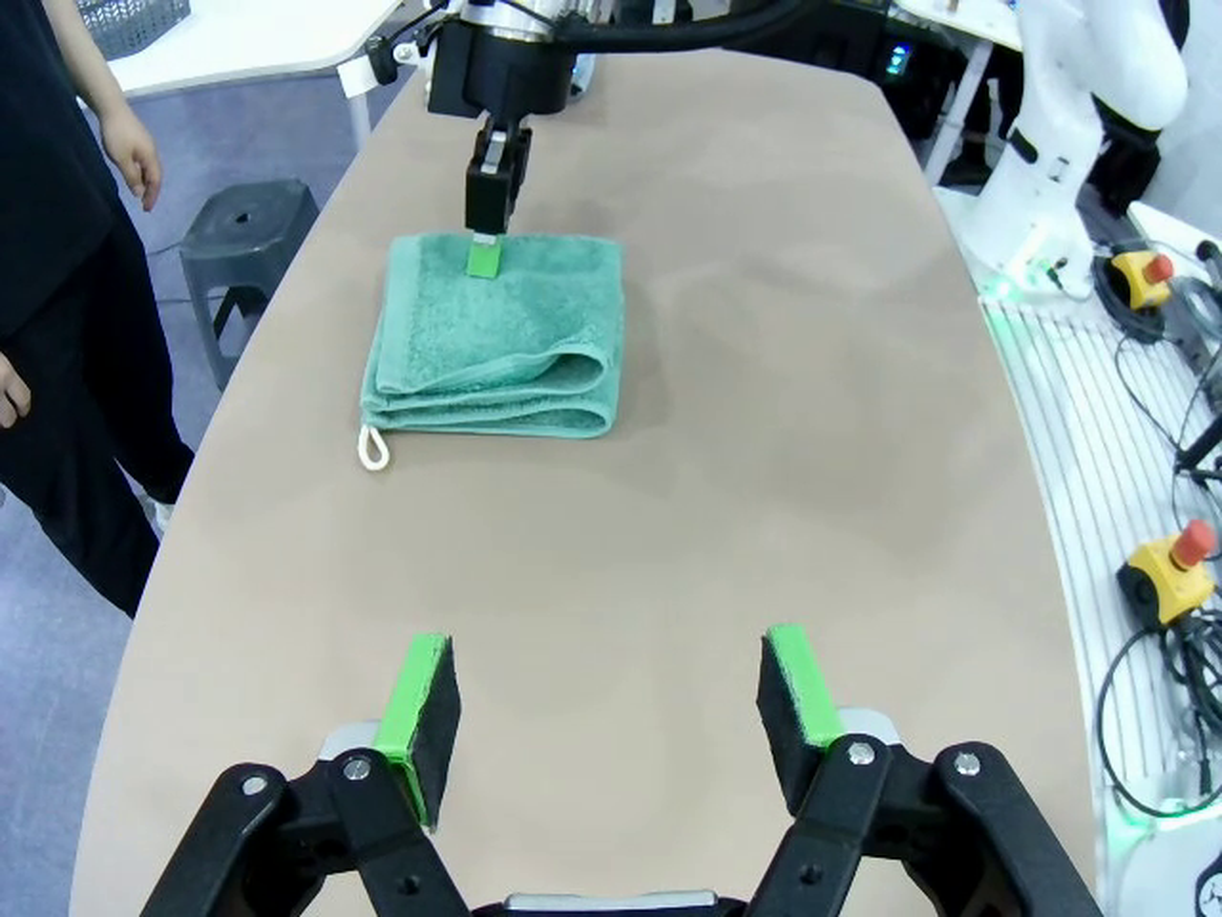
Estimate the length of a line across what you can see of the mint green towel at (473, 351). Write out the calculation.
Actual size ≈ 17.0 cm
Edge pixels: (371, 351), (621, 351)
Apparent size = 621 - 371 = 250 px
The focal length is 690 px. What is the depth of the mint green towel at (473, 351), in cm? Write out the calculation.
Depth = focal length × actual size / apparent size = 690 × 17.0 / 250 = 46.9 cm
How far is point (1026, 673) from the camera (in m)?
0.37
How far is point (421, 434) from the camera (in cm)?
43.7
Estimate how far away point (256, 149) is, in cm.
213.6
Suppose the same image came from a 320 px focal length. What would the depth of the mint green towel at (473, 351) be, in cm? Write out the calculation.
Depth = focal length × actual size / apparent size = 320 × 17.0 / 250 = 21.8 cm
